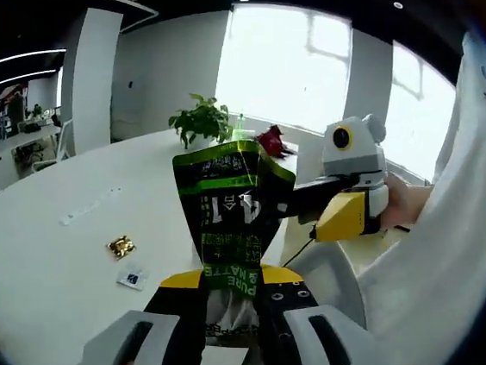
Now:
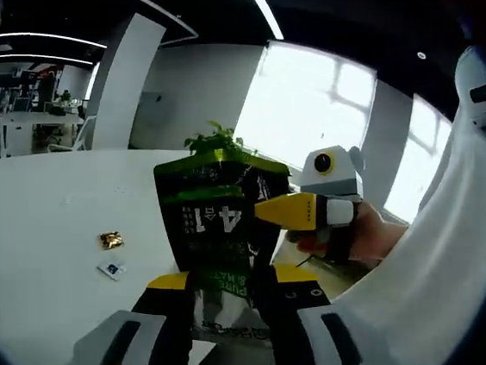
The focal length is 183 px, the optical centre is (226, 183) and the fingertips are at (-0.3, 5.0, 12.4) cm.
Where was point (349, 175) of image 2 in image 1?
[371, 151]
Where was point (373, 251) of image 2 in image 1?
[401, 219]
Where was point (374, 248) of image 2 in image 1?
[402, 216]
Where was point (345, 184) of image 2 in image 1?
[367, 159]
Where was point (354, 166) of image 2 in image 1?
[373, 138]
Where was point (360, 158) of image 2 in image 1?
[379, 128]
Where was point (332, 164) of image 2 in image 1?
[350, 139]
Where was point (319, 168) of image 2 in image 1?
[338, 144]
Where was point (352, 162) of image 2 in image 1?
[371, 135]
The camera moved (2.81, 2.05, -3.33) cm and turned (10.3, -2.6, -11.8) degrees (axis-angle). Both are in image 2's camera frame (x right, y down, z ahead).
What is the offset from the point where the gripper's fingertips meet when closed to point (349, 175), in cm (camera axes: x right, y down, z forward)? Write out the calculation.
Match in image 1: (371, 151)
Lens distortion: too large to triangulate
Depth ~ 17.2 cm
Right of the camera ~ 13.8 cm
Down from the camera ~ -0.9 cm
From the fingertips = (right, down, depth) - fingertips = (13.8, -0.9, 17.2) - (-0.3, 5.0, 12.4) = (14.1, -5.9, 4.8) cm
If I closed now, would that point be between the fingertips? no
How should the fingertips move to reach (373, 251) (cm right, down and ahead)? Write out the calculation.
Match in image 1: (401, 219)
Lens distortion: too large to triangulate
Depth ~ 16.9 cm
Right of the camera ~ 19.3 cm
Down from the camera ~ 8.9 cm
From the fingertips = (right, down, depth) - fingertips = (19.3, 8.9, 16.9) - (-0.3, 5.0, 12.4) = (19.6, 3.9, 4.5) cm
If I closed now, would that point be between the fingertips? no
